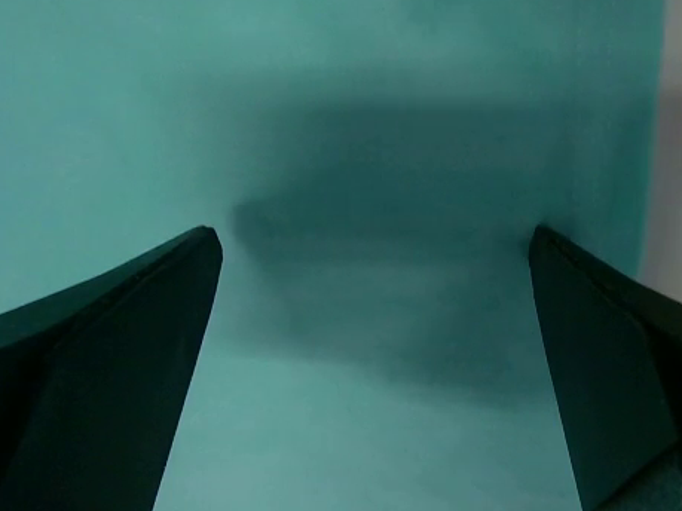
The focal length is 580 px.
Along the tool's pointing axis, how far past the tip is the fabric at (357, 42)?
Counting only the direction the gripper points, the fabric at (357, 42) is ahead of the jaw tips by 2.6 centimeters.
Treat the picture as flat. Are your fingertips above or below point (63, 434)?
The fingertips appear above point (63, 434) in the picture.
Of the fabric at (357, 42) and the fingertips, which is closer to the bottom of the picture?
The fingertips are closer to the bottom edge than the fabric at (357, 42).
